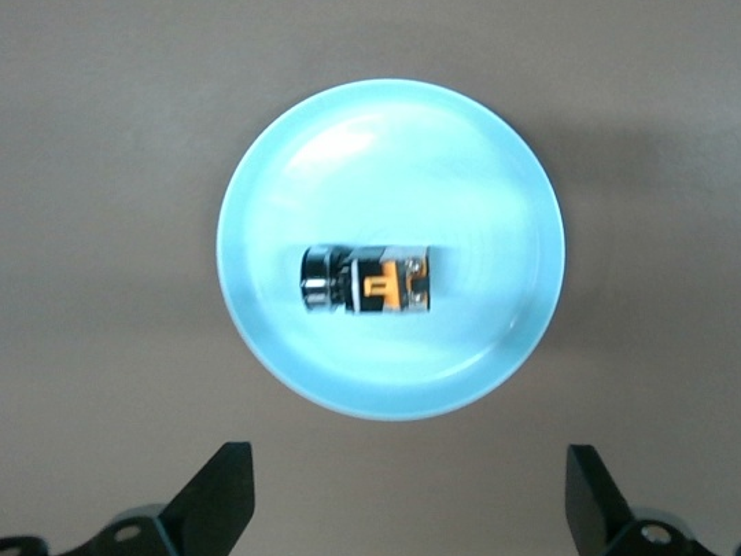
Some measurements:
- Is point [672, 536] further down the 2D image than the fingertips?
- Yes.
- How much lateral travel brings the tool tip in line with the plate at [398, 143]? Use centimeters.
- 1.4cm to the left, more or less.
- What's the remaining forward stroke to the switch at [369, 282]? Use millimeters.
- About 112mm along the axis.
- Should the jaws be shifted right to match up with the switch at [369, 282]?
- no
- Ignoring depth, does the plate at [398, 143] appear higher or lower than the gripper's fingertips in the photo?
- The plate at [398, 143] is higher in the photo.
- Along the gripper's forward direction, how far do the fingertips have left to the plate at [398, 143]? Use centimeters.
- 12.8cm more.
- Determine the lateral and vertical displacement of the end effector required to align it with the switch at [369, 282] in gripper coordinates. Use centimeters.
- You'd move 2.7cm to the left and 4.8cm up.
